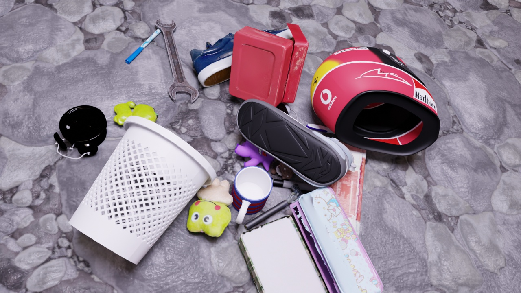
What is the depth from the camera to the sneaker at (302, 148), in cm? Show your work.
Edges: (239, 108), (352, 168)
True size parallel to the image plane ~ 27.1 cm
Apparent size = sqrt((352 - 239)**2 + (168 - 108)**2) = 128 px
Focal length ~ 370 px
Depth = focal length * true size / apparent size = 370 * 27.1 / 128 = 78.3 cm
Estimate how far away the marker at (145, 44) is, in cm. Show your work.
Edges: (126, 63), (159, 29)
True size parallel to the image plane ~ 12.0 cm
Apparent size = sqrt((159 - 126)**2 + (63 - 29)**2) = 47 px
Depth = focal length * true size / apparent size = 370 * 12.0 / 47 = 94.5 cm
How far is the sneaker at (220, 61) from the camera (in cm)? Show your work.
Edges: (194, 69), (290, 31)
True size parallel to the image plane ~ 26.0 cm
Apparent size = sqrt((290 - 194)**2 + (69 - 31)**2) = 103 px
Depth = focal length * true size / apparent size = 370 * 26.0 / 103 = 93.4 cm
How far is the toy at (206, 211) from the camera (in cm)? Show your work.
Edges: (216, 178), (216, 237)
True size parallel to the image plane ~ 11.6 cm
Apparent size = 237 - 178 = 59 px
Depth = focal length * true size / apparent size = 370 * 11.6 / 59 = 72.7 cm
